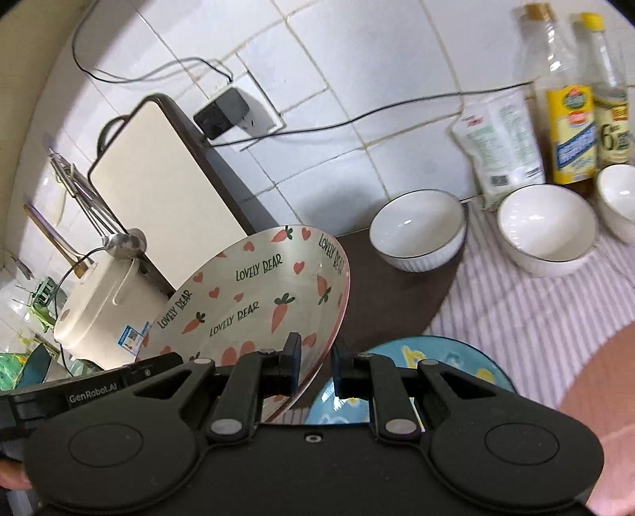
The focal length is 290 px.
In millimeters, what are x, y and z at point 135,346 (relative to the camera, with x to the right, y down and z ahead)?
(-368, 150, 519)

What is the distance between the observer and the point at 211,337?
0.226 metres

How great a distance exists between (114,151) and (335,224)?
1.376 ft

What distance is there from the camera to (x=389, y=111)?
0.329 m

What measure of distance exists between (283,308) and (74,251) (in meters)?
0.839

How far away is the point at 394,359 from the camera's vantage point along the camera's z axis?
0.269 metres

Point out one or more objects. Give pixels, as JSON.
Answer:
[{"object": "blue plate", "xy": [449, 361]}]

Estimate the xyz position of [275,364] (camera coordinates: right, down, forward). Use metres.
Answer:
(-0.013, 0.032, 0.100)

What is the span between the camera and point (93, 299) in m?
0.455

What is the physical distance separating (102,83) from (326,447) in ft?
1.812

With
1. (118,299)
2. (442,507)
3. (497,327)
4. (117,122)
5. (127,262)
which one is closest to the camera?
(442,507)

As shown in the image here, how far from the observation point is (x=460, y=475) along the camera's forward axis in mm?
39

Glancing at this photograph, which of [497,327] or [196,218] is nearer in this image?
[497,327]

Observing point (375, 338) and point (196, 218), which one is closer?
point (375, 338)

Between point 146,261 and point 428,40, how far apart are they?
660 mm

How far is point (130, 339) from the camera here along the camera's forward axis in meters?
0.511

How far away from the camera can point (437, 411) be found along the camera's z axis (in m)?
0.068

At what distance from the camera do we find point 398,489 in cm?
3.9
